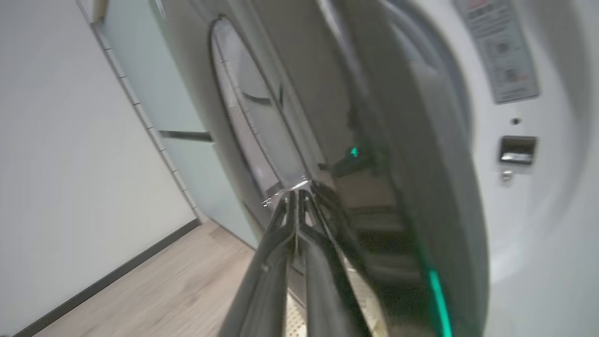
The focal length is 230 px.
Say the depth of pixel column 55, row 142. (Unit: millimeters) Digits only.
825
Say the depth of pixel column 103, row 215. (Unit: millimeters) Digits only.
946
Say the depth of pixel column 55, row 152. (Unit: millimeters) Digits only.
830
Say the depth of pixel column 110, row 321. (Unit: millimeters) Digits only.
683
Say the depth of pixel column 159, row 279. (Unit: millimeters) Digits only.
809
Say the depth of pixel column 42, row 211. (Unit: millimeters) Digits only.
803
